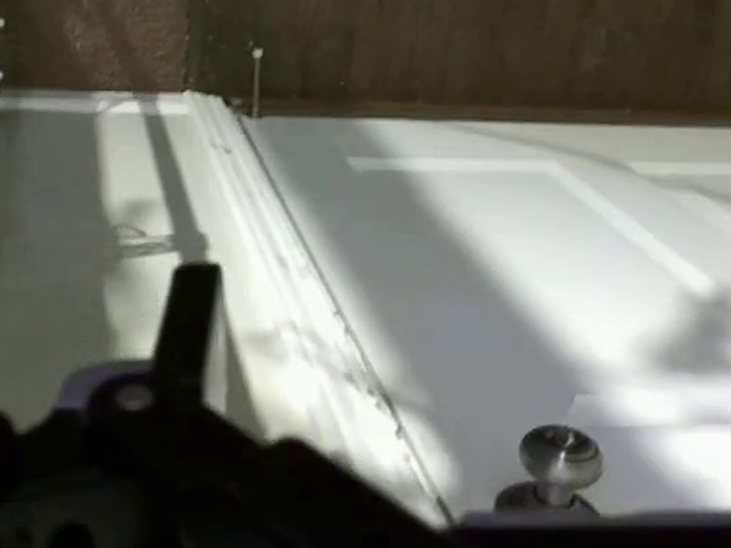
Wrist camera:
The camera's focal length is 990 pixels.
how far is the spot at (390, 114) from the spot at (8, 544) in real life
Answer in cm. -> Around 149.7cm
Need depth of the spot at (390, 114) from the camera. Answer in cm. -> Around 157.7cm
Which of the spot at (14, 494) and the spot at (203, 19) is at the front, depth-wise? -> The spot at (14, 494)
How far away from the viewer does the spot at (164, 186) sit in cm? -> Around 114.2cm
Estimate the distance that separates the spot at (605, 129) and the spot at (242, 447). Answer in cm. -> Around 162.6cm
For this image, determine the depth of the spot at (605, 129). Answer in cm. -> Around 165.6cm
Based on this photo, what's the distance between the spot at (164, 186) and the spot at (203, 19) in cm? -> Around 42.6cm
